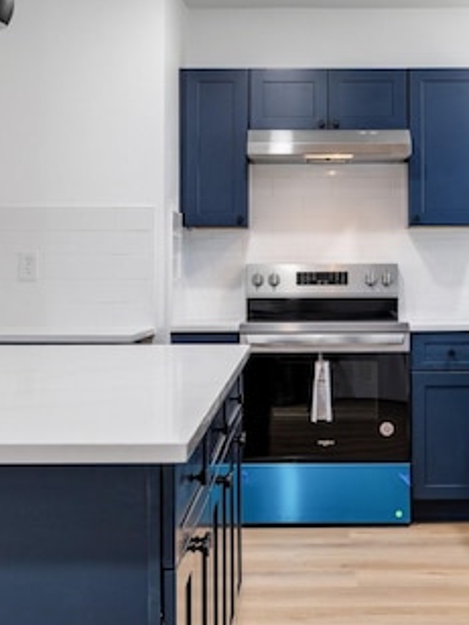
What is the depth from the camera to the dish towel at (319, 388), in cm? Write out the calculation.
Opposite edges: (320, 354), (320, 422)
Physical size parallel to the image plane ≈ 30.7 cm
Size in pixels = 422 - 354 = 68 px
Focal length ≈ 870 px
Distance from the camera = focal length · physical size / size in pixels = 870 · 30.7 / 68 = 392.8 cm
